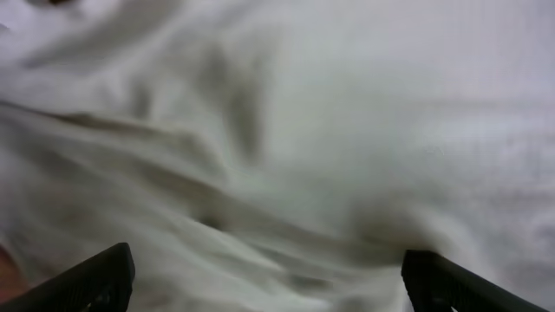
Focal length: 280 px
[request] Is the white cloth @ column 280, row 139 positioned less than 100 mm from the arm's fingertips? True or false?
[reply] true
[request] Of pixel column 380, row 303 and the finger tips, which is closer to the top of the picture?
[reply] the finger tips
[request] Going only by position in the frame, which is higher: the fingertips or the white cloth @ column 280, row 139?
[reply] the white cloth @ column 280, row 139
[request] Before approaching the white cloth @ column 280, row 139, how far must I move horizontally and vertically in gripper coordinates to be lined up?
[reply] 2 mm to the right, 33 mm up
